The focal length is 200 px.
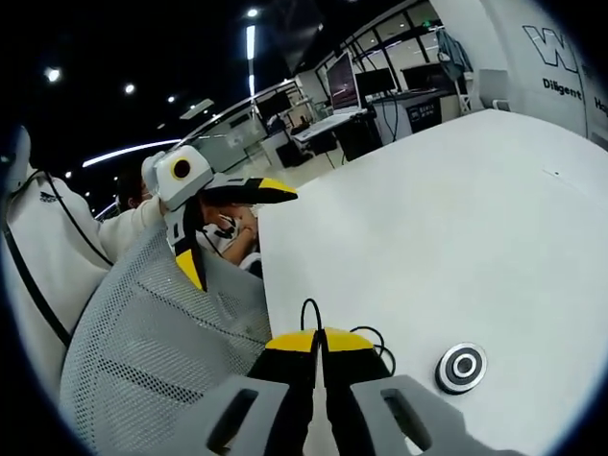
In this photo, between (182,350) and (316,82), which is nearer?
(182,350)

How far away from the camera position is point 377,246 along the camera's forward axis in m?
0.257

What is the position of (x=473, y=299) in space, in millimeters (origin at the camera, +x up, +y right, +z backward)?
(-68, 162, -137)

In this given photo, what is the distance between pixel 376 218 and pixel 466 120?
671 millimetres

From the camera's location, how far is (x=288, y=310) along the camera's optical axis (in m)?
0.238

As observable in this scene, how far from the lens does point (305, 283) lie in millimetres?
262

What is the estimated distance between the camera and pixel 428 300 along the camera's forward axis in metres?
0.164

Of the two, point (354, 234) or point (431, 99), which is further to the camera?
point (431, 99)

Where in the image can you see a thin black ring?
[307, 312]

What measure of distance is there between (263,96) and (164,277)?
5.768 meters

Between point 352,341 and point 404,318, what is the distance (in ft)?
0.367

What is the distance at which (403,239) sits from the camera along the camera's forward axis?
0.801 feet

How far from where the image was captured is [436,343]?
128 mm

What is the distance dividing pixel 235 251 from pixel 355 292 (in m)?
0.593

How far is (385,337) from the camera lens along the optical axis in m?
0.158

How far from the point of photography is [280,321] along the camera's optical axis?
0.229m

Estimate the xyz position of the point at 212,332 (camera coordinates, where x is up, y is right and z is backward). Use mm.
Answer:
(-115, -102, -188)

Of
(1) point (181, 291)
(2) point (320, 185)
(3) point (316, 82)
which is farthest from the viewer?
(3) point (316, 82)
